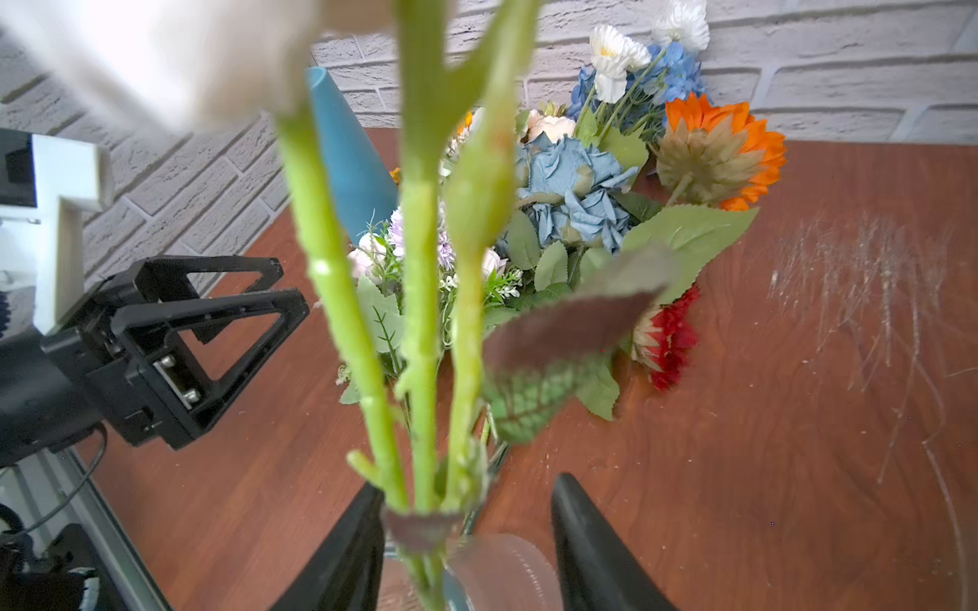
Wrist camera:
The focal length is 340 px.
- Where's the teal vase at (361, 183) relative to the claw, left or right?
- That's left.
- Where's the small red bloom at (663, 336) relative to the claw, left or right?
- That's right.
- What's the forward offset of the small red bloom at (663, 336) from the fingertips along the tool axis?
- The small red bloom at (663, 336) is 18.4 centimeters ahead.
